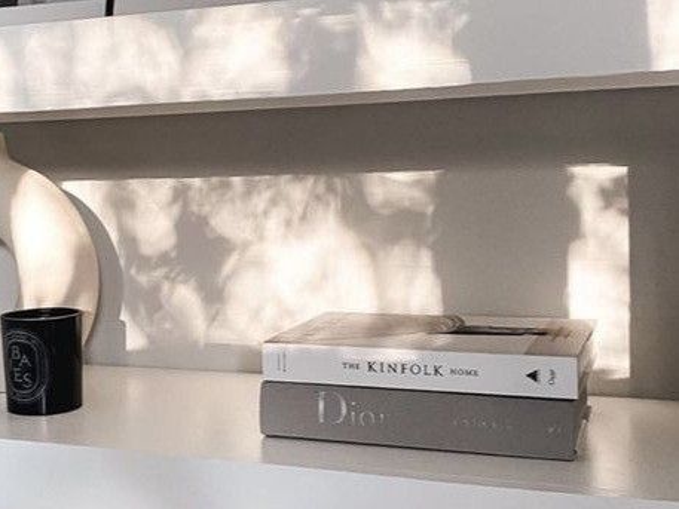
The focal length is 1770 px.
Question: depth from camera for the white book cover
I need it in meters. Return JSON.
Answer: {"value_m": 1.44}

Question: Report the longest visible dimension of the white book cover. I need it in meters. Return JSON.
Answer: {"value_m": 0.27}

